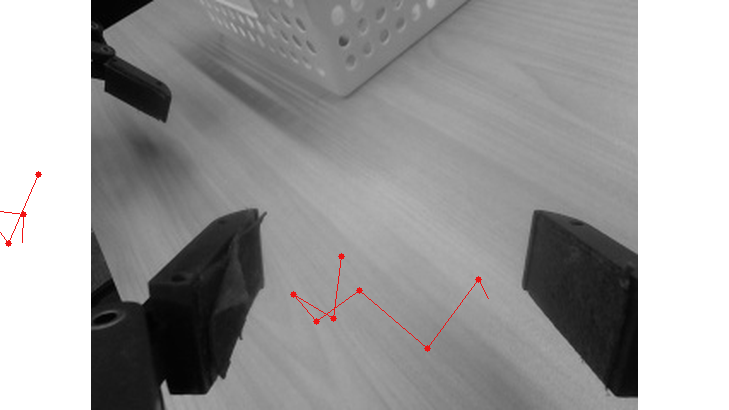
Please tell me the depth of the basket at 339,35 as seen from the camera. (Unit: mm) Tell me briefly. 212 mm.
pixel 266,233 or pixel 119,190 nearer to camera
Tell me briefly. That's pixel 266,233.
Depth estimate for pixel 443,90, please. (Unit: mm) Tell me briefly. Estimated at 229 mm.
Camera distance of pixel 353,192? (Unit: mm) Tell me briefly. About 201 mm from the camera.
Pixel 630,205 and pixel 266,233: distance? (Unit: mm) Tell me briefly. 172 mm or so.
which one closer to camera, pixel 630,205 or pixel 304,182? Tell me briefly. Pixel 630,205, it seems.
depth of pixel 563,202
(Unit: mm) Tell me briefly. Roughly 167 mm from the viewpoint.
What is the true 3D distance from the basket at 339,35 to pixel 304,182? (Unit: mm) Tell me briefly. It's about 87 mm.
